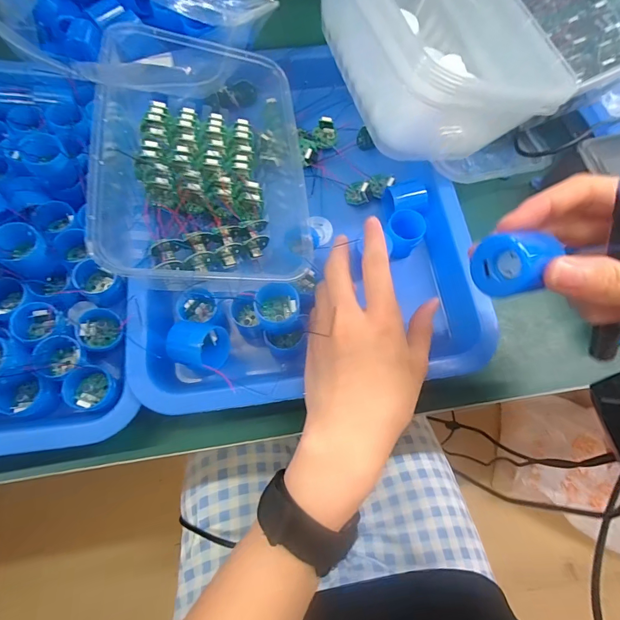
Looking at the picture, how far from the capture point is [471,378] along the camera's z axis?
308mm

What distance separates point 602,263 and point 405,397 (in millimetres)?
114

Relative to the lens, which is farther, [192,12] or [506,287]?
[192,12]

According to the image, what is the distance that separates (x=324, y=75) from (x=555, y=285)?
1.061 feet

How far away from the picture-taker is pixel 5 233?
25.6 cm

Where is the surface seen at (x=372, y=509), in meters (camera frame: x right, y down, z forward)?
(0.067, 0.214, 0.401)

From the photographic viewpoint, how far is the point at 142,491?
146.1 cm

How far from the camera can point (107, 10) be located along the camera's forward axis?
0.341m

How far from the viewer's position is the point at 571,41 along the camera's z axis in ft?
0.998

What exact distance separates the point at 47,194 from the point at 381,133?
0.266 m

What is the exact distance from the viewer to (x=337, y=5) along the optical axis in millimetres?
286

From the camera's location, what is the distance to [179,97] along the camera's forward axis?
329 millimetres

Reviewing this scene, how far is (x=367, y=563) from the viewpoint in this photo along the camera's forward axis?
368 millimetres

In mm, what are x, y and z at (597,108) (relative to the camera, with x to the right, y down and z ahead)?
(262, -184, 340)

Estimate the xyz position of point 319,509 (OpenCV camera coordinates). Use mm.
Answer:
(5, 110, 205)

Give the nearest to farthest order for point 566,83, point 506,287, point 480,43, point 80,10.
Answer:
point 506,287 → point 566,83 → point 480,43 → point 80,10

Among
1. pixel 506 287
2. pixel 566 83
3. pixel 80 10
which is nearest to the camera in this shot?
pixel 506 287

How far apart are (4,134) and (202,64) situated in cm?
17.6

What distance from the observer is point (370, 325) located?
0.218 meters

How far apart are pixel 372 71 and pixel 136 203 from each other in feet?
0.676

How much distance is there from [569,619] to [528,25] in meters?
1.178

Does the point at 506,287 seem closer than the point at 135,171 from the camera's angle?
Yes
